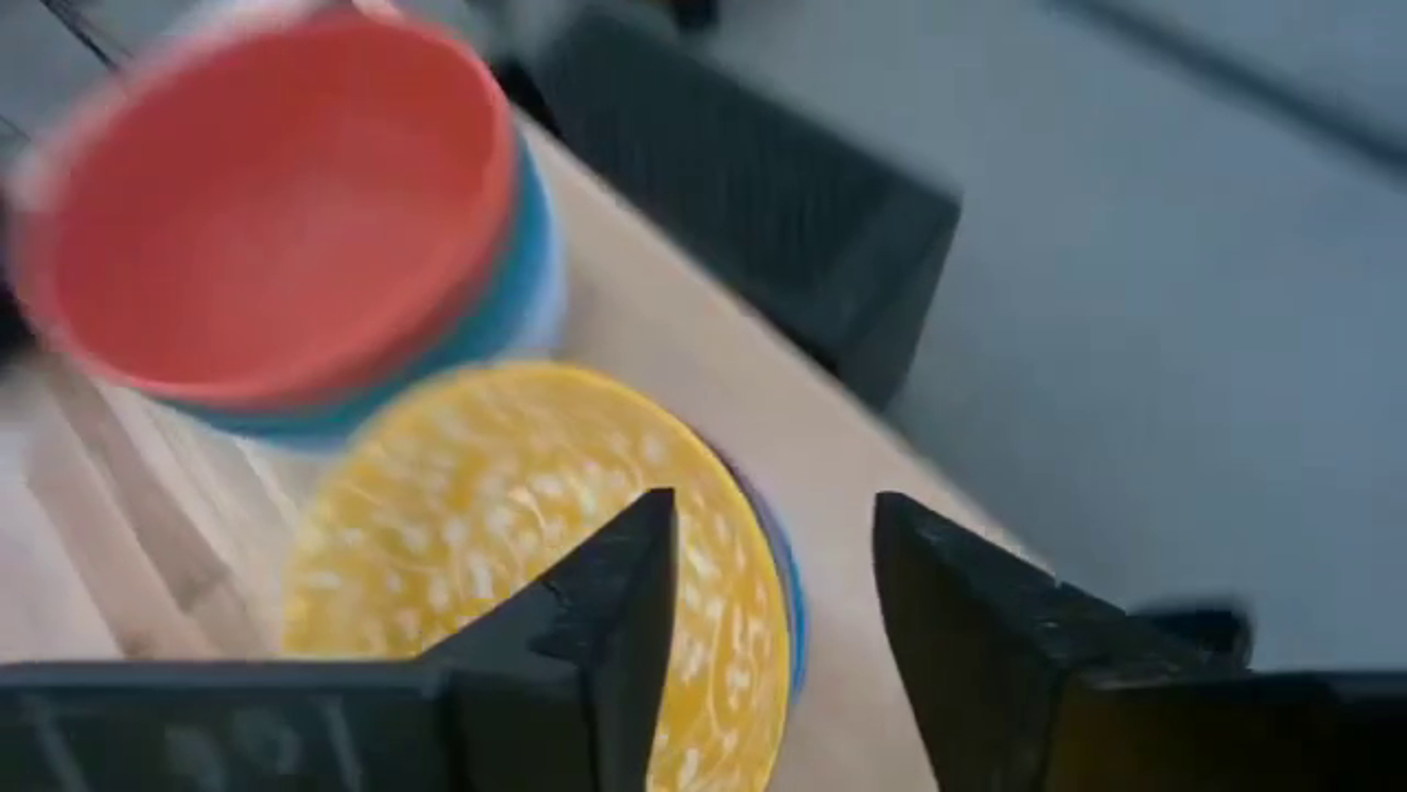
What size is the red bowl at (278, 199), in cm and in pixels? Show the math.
Actual size ≈ 14.3 cm
Opposite edges: (46, 336), (509, 112)
Size in the image = √((509 − 46)² + (336 − 112)²) = 514 px
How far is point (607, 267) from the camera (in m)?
0.328
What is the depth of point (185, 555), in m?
0.471
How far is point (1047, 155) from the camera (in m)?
1.391
